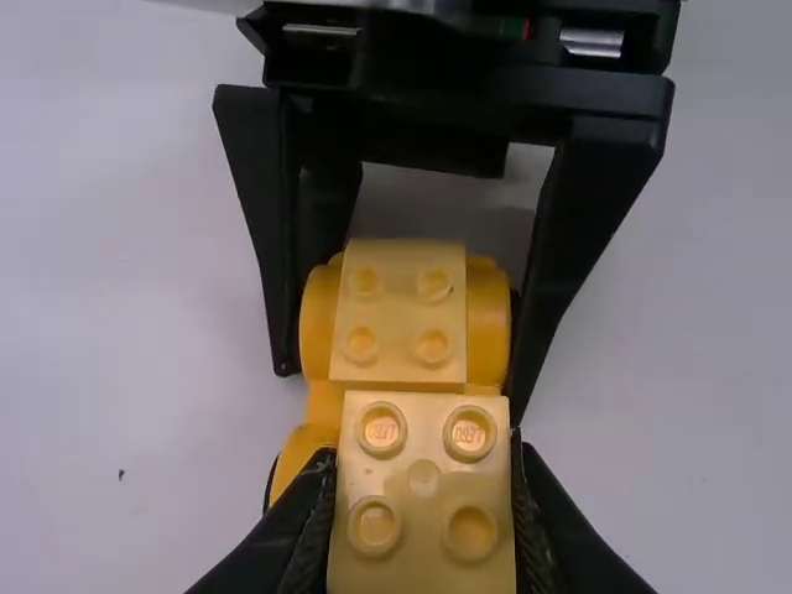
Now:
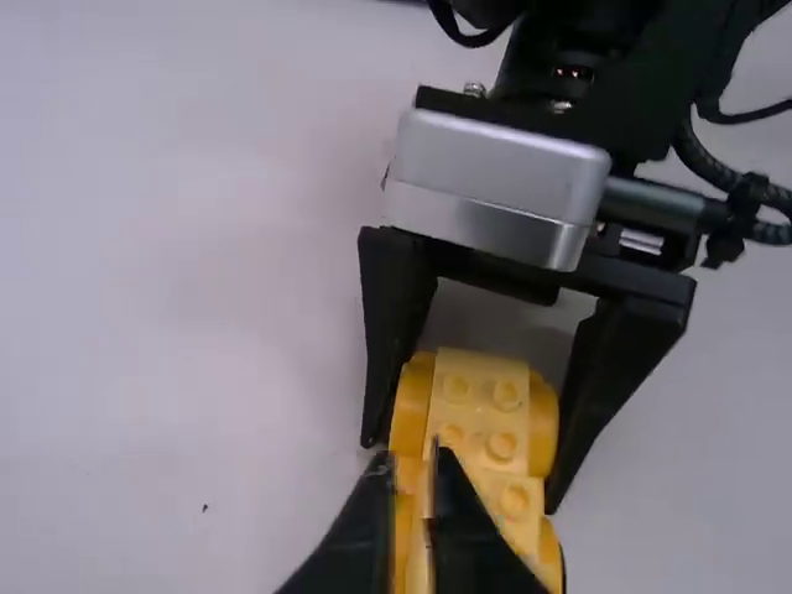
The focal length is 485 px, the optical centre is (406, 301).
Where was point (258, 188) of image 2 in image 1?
[146, 105]
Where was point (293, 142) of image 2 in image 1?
[185, 46]
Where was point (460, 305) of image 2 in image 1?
[397, 197]
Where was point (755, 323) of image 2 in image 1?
[757, 163]
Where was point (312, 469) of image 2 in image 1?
[233, 413]
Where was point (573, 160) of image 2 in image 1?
out of view
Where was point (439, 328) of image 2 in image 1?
[373, 228]
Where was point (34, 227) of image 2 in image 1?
out of view
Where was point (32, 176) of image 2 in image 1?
out of view
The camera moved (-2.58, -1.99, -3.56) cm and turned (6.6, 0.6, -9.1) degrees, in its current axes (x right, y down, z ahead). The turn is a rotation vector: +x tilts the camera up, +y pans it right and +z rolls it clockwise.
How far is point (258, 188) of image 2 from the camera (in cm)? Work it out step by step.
In image 1: (146, 105)
Lens distortion: small
Without the rotation = (146, 105) rotated by (-6.6, -0.6, 9.1) degrees = (180, 129)
Shift in x = 180 - 258 = -78 px
Pixels from centre = 180 - 406 = -226 px
Depth = (focal length * move right - pixels from centre * move ahead) / shift = (485 * (-2.58) - (-226) * (-3.56)) / (-78) = (-1251.3 - 804.56) / (-78) = -2055.86 / (-78) = 26.4 cm
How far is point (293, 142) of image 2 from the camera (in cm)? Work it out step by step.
In image 1: (185, 46)
Lens distortion: small
Without the rotation = (185, 46) rotated by (-6.6, -0.6, 9.1) degrees = (228, 83)
Shift in x = 228 - 293 = -65 px
Pixels from centre = 228 - 406 = -178 px
Depth = (focal length * move right - pixels from centre * move ahead) / shift = (485 * (-2.58) - (-178) * (-3.56)) / (-65) = (-1251.3 - 633.68) / (-65) = -1884.98 / (-65) = 29.0 cm
